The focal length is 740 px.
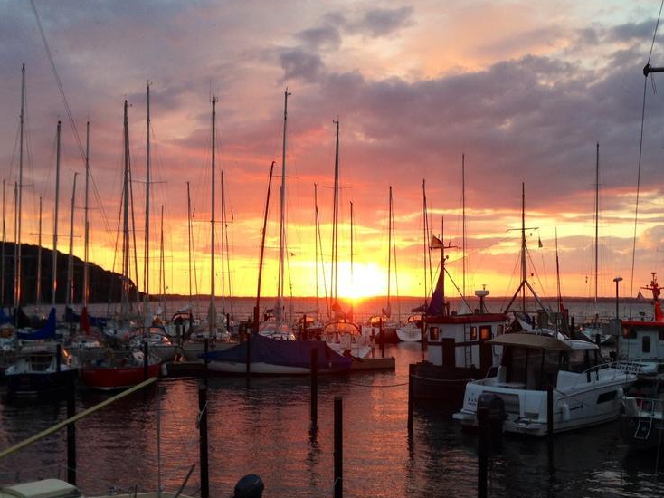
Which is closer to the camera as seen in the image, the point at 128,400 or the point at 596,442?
the point at 596,442

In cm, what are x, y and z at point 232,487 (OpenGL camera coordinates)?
(-268, -649, -2019)

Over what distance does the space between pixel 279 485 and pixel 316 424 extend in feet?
28.9

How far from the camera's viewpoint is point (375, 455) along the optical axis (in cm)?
2447

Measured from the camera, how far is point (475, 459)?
23585 millimetres

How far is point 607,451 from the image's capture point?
78.8ft

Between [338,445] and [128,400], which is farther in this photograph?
[128,400]

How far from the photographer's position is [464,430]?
27740 mm

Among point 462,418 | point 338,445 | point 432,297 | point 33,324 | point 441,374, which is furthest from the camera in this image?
point 33,324

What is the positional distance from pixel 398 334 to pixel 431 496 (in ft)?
194

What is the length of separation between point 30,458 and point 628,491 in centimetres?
1797

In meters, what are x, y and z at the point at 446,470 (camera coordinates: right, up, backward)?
(3.48, -6.74, -22.26)

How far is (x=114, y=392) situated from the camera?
39066mm

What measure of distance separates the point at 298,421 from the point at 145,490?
38.7ft

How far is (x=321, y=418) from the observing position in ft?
104

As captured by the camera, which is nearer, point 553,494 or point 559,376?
point 553,494

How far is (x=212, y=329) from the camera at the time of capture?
55.2 m

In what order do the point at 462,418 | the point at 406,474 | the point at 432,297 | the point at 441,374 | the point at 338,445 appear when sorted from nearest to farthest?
the point at 338,445, the point at 406,474, the point at 462,418, the point at 441,374, the point at 432,297

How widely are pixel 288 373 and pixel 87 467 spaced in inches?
948

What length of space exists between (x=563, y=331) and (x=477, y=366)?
15.8m

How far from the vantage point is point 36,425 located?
30.3 metres

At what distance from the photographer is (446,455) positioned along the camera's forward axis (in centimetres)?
2420

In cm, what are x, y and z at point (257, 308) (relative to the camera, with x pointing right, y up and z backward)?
(-574, -461, -5774)
